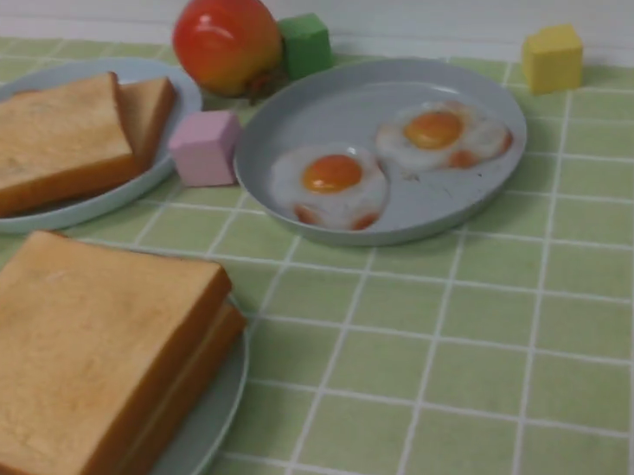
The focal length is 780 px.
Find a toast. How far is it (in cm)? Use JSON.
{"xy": [21, 401], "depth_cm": 33.1}
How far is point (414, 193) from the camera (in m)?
0.479
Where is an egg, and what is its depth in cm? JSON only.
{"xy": [329, 182], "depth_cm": 48.5}
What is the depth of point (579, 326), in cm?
39.3
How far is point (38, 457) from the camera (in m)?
0.309
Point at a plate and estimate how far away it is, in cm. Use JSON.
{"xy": [332, 107], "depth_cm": 56.0}
